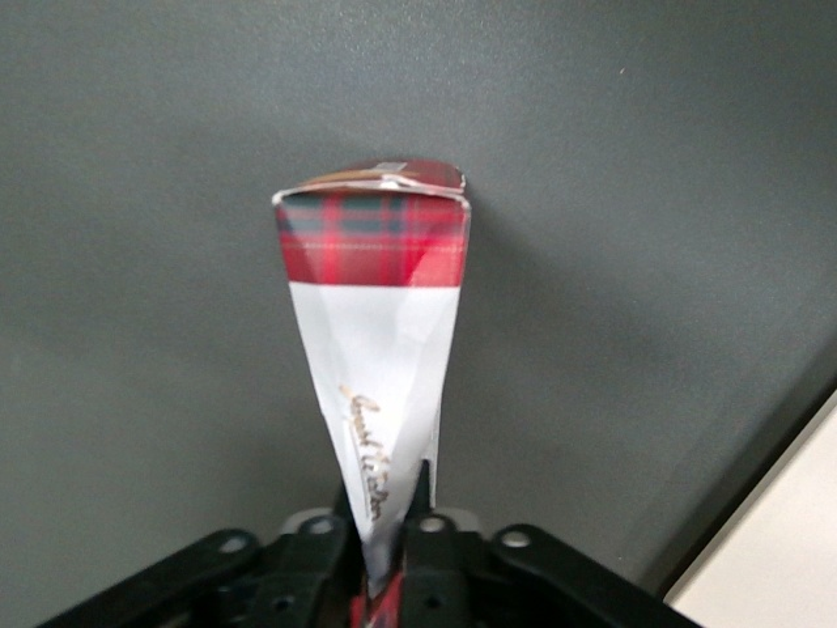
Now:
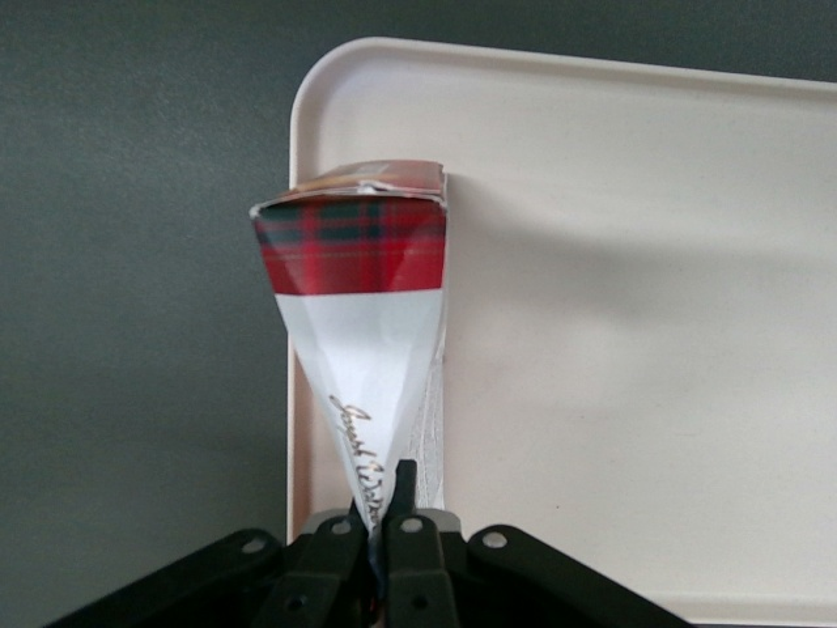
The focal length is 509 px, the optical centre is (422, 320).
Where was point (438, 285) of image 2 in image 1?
moved
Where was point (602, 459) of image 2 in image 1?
out of view
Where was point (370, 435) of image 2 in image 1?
moved
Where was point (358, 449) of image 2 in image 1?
moved
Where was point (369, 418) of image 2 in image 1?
moved
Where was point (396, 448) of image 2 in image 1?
moved
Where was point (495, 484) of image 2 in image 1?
out of view
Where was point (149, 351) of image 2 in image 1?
[661, 371]
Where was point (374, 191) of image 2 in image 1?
moved
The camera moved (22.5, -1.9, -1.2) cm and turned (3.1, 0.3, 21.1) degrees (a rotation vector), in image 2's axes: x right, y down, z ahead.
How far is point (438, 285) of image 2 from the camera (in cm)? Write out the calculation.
Match in image 1: it moved, so can't triangulate
Depth ≈ 11.6 cm
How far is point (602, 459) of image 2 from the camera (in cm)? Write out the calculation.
Match in image 1: out of view, so can't triangulate
Depth ≈ 24.9 cm
